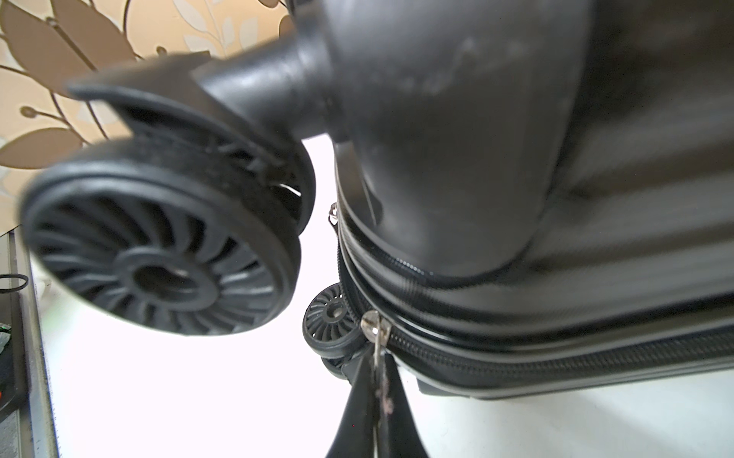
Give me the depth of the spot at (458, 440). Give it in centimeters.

15.7 cm

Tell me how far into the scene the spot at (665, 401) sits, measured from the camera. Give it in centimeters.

14.8 cm

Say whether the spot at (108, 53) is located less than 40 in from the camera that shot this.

Yep

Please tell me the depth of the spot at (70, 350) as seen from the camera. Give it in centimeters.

26.5 cm

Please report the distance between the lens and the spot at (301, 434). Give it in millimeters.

176 mm

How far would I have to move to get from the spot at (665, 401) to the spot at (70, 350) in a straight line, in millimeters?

494 mm

